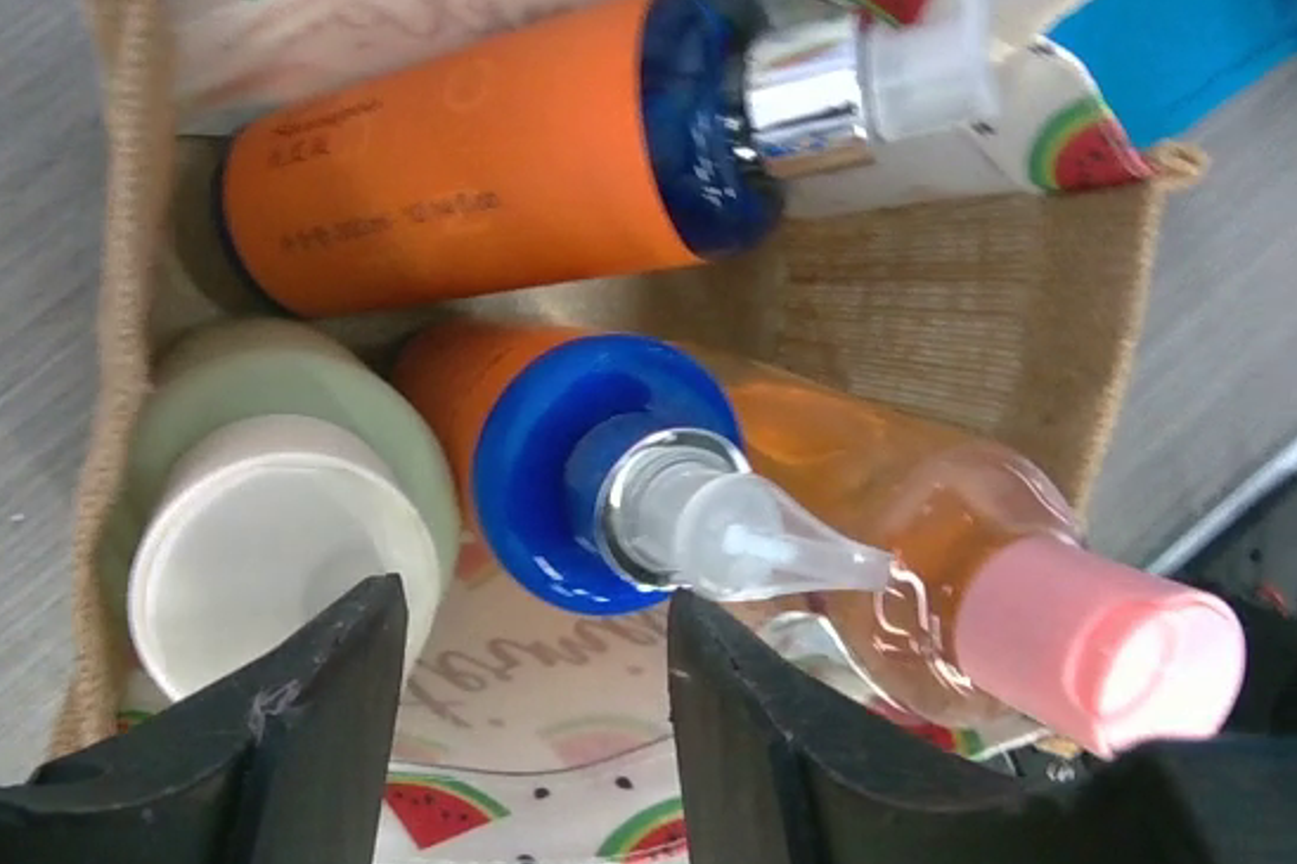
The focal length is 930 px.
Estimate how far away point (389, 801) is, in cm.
17.9
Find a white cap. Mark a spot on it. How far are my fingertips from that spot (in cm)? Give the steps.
Where the fingertips would meet: at (530, 597), depth ≈ 14.9 cm
White cap: at (278, 512), depth ≈ 13.7 cm
Forward = object depth - fingertip depth = 13.7 - 14.9 = -1.2 cm
Right of the fingertips ≈ -3.7 cm
Down from the fingertips ≈ -1.4 cm
Total distance = √(forward² + right² + down²) = √((-1.2)² + (-3.7)² + (-1.4)²) = 4.1 cm
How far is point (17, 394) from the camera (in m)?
0.264
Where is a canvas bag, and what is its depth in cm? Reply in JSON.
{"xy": [983, 316], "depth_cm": 22.4}
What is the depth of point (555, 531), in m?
0.173
